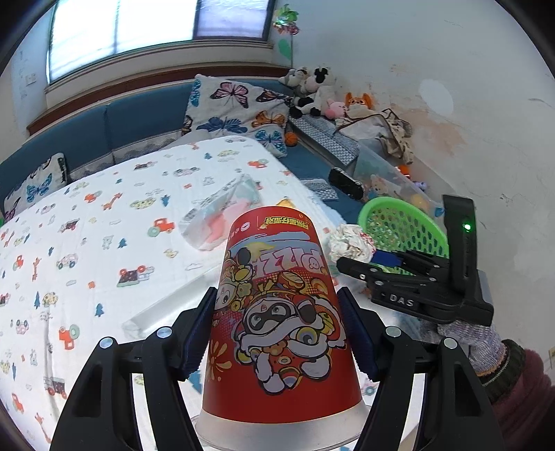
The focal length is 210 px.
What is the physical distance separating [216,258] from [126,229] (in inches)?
6.41

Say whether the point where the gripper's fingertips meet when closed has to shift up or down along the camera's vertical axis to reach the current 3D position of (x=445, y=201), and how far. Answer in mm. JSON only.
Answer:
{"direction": "up", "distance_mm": 62}

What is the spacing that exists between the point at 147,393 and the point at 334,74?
1.495 meters

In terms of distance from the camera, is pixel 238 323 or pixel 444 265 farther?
pixel 444 265

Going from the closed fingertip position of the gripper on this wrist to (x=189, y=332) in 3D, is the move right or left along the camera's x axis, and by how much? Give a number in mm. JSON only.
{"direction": "left", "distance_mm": 34}

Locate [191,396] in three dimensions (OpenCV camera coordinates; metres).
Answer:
(-0.087, 0.163, 0.159)

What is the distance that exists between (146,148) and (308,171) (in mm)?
885

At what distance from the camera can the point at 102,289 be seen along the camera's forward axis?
0.209 meters

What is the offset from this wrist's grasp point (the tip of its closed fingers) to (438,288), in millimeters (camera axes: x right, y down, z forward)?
(134, 9, 5)

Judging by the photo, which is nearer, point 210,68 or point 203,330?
point 203,330

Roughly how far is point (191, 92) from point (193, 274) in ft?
3.494

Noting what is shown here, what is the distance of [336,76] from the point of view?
101.6cm

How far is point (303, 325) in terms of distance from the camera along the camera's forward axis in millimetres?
76

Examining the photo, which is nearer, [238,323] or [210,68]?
[238,323]

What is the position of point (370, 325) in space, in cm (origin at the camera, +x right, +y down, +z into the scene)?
(3.9, 3.7, 7.7)

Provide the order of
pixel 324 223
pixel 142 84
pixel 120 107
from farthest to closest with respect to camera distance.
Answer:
pixel 142 84
pixel 120 107
pixel 324 223

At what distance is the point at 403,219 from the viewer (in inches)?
17.20

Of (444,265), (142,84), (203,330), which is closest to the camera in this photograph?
(203,330)

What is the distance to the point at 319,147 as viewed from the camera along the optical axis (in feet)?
3.572

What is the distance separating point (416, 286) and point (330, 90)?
1.272m

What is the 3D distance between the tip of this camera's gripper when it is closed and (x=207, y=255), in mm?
172

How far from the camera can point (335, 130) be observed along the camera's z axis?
0.982 m

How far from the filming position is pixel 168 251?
26.9 cm

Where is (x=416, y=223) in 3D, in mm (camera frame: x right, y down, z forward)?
(329, -30, 425)

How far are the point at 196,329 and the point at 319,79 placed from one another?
1342mm

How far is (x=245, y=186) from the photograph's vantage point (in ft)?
1.028

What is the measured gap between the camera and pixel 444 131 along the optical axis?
636 mm
